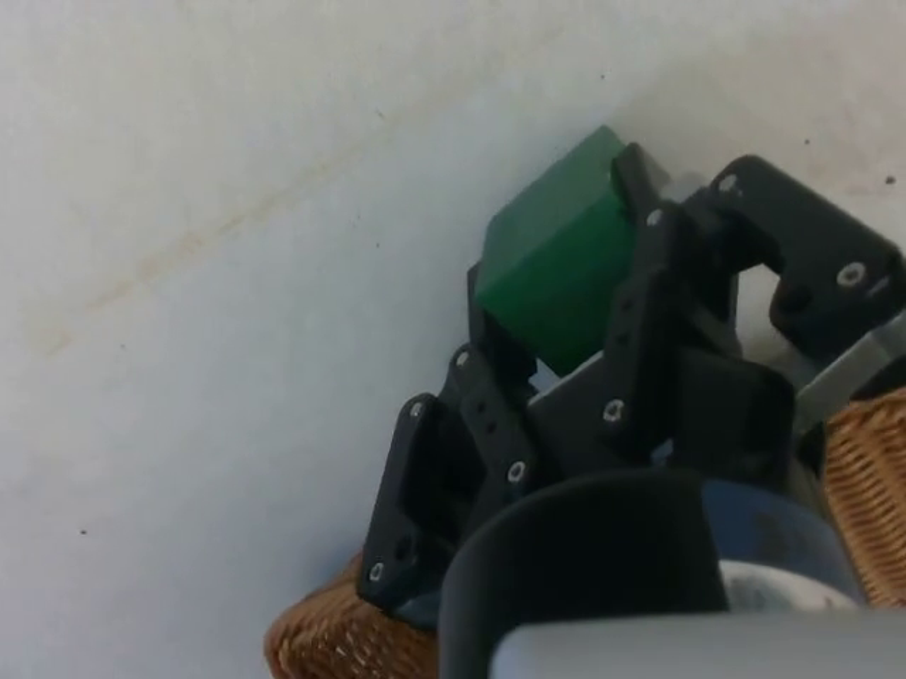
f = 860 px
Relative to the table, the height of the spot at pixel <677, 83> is 0 millimeters.
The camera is 278 millimeters above the table.
